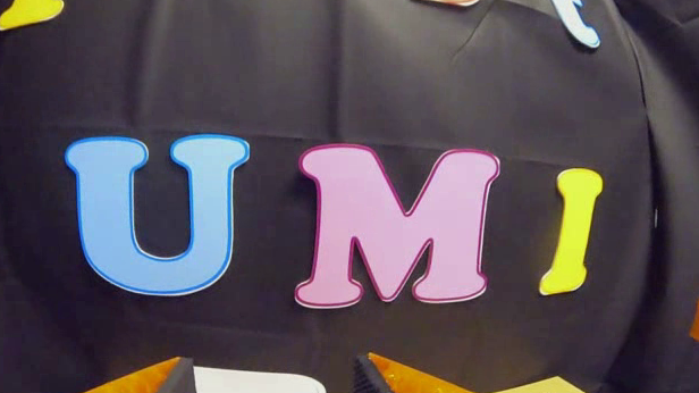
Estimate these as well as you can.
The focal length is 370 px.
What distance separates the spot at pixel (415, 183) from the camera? Approx. 61.2 centimetres.
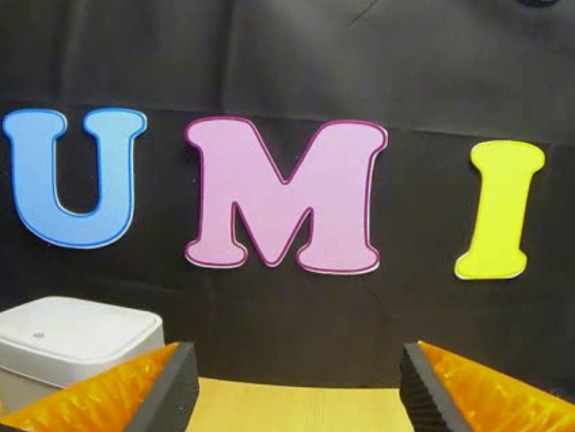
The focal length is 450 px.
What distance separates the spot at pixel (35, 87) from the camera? Approx. 73.0 centimetres.
